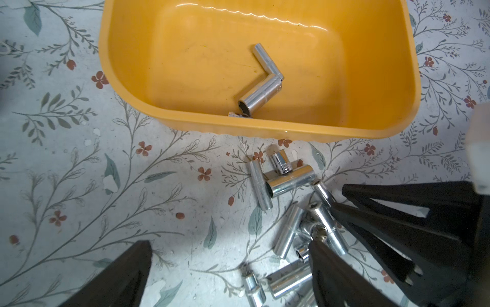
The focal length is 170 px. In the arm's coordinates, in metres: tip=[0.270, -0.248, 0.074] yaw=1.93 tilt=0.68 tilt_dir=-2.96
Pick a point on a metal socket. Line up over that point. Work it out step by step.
Metal socket: at (302, 176)
Spot straight below the gripper: (224, 224)
Gap right in the picture ≈ 0.075 m
Gap up in the picture ≈ 0.041 m
Picture right, in the arm's axes = (cos(yaw), sin(yaw)) = (cos(1.93), sin(1.93)) = (-0.352, 0.936)
Picture up, in the arm's axes = (-sin(yaw), cos(yaw)) = (-0.936, -0.352)
Move = gap right × picture right + gap up × picture up = 0.075 × (-0.352, 0.936) + 0.041 × (-0.936, -0.352) = (-0.065, 0.056) m
Target = tip + move = (0.270, -0.248) + (-0.065, 0.056) = (0.205, -0.192) m
Length of the move = √((-0.065)² + 0.056²) = 0.086 m
Already lined up (within 0.02 m)? 0.086 ≥ 0.02, so no
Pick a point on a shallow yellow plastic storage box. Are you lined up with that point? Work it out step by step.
Shallow yellow plastic storage box: at (181, 65)
Spot straight below the gripper: (224, 224)
Gap right in the picture ≈ -0.046 m
Gap up in the picture ≈ 0.150 m
Picture right, in the arm's axes = (cos(yaw), sin(yaw)) = (cos(1.93), sin(1.93)) = (-0.352, 0.936)
Picture up, in the arm's axes = (-sin(yaw), cos(yaw)) = (-0.936, -0.352)
Move = gap right × picture right + gap up × picture up = -0.046 × (-0.352, 0.936) + 0.150 × (-0.936, -0.352) = (-0.124, -0.096) m
Target = tip + move = (0.270, -0.248) + (-0.124, -0.096) = (0.146, -0.344) m
Length of the move = √((-0.124)² + (-0.096)²) = 0.157 m
Lined up (within 0.02 m)? 0.157 ≥ 0.02, so no
